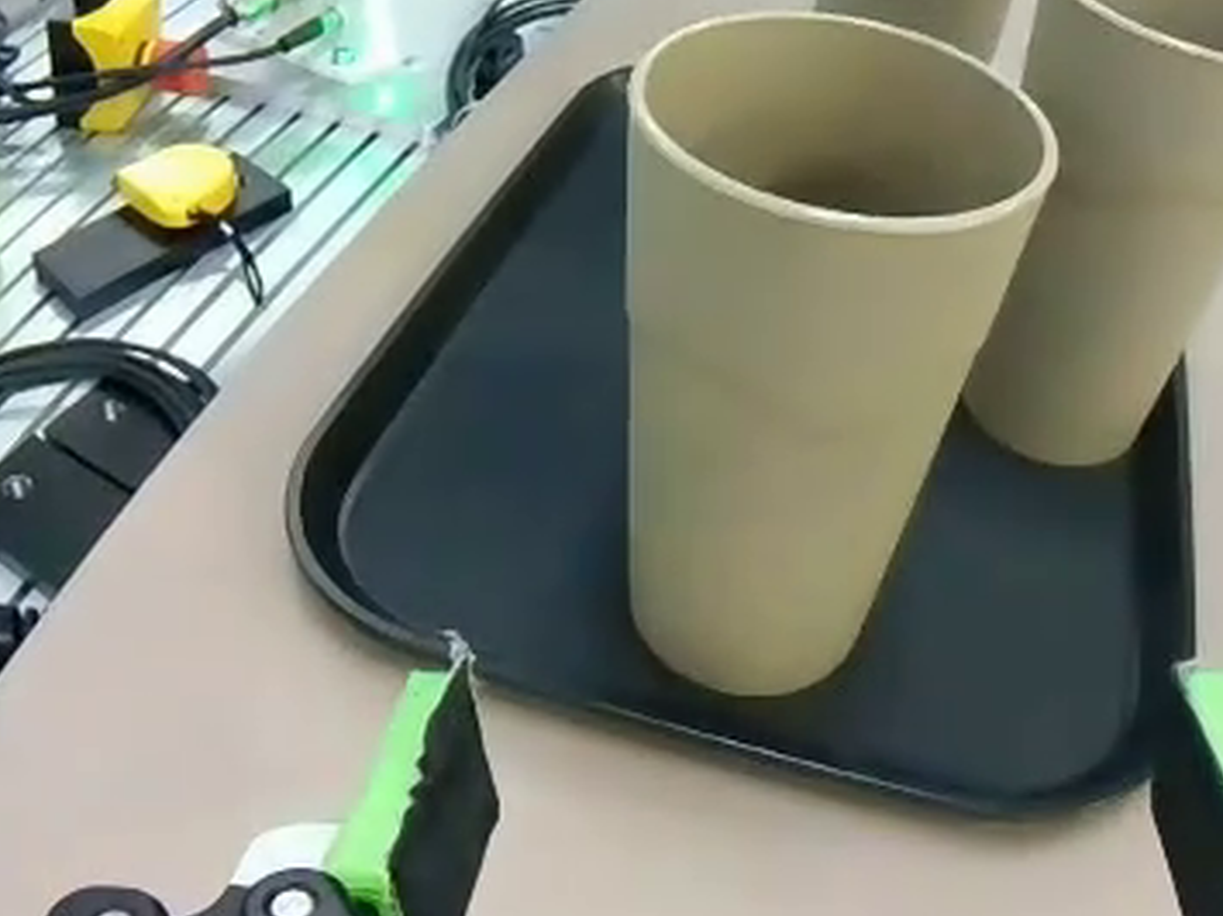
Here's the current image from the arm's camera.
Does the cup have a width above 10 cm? No
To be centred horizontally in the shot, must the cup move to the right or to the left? Left
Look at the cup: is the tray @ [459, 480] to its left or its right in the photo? Left
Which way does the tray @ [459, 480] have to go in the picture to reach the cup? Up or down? Up
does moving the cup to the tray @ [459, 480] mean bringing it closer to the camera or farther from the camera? Farther
